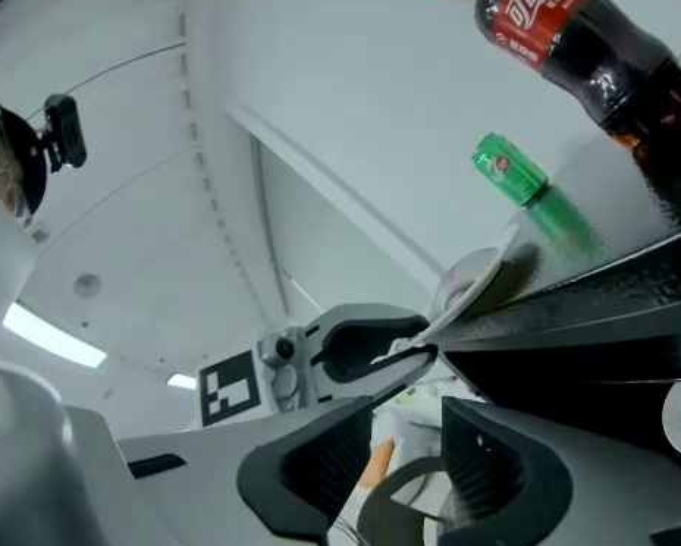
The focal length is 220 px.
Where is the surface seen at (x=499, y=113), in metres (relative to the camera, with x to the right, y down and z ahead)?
(0.255, -0.290, 0.279)

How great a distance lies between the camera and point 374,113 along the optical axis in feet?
1.63

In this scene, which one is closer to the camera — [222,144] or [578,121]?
[578,121]

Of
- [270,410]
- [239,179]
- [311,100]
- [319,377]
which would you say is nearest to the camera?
[270,410]

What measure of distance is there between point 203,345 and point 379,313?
3.72 m

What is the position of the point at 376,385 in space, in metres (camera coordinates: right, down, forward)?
(0.024, 0.083, 0.151)

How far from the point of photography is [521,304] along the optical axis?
2.96 inches

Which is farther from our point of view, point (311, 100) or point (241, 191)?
point (241, 191)

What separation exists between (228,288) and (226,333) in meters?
0.98

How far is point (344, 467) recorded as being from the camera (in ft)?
0.24

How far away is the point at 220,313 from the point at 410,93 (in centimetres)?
333.1

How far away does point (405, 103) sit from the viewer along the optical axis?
16.43 inches

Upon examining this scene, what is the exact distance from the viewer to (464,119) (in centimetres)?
33.8

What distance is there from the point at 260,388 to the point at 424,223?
22.14 inches

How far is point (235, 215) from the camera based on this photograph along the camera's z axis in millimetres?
1950

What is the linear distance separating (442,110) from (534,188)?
26.2cm

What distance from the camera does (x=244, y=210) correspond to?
77.81 inches

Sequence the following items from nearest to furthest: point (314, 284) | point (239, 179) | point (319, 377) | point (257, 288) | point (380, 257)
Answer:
point (319, 377), point (380, 257), point (239, 179), point (314, 284), point (257, 288)

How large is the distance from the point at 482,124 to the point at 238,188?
1.85 m

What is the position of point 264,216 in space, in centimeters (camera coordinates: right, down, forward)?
(-73.4, -53.9, 216.4)

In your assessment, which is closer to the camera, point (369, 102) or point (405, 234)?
point (369, 102)

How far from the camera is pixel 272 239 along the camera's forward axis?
238.2cm

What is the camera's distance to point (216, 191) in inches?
71.38
